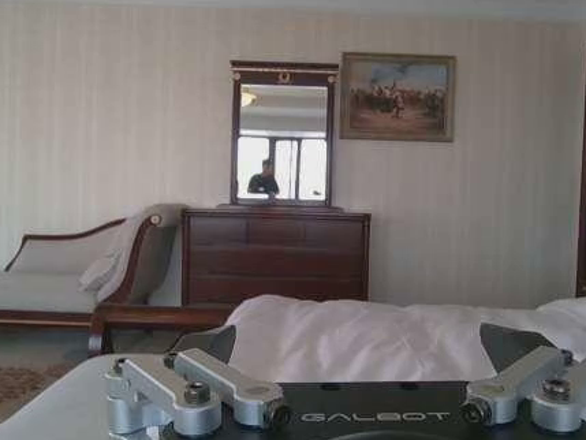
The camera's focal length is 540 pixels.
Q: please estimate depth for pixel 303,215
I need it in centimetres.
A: Looks like 328 cm.
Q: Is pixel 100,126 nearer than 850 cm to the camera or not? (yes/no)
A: yes
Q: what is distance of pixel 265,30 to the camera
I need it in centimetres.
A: Roughly 371 cm from the viewpoint.
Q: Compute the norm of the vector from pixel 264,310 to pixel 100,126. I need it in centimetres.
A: Estimated: 266 cm.
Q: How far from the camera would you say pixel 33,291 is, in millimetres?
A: About 3215 mm from the camera.
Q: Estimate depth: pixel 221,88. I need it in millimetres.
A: I'd estimate 3731 mm.
